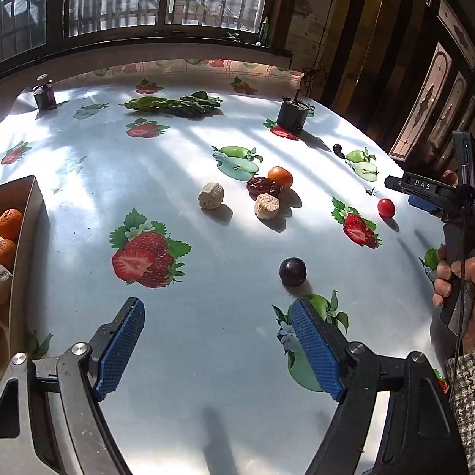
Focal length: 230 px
Edge to edge, the dark purple fruit @ (292,272) spans 2.5 centimeters.
The camera sees the dark purple fruit @ (292,272) at a depth of 19.9 centimeters.
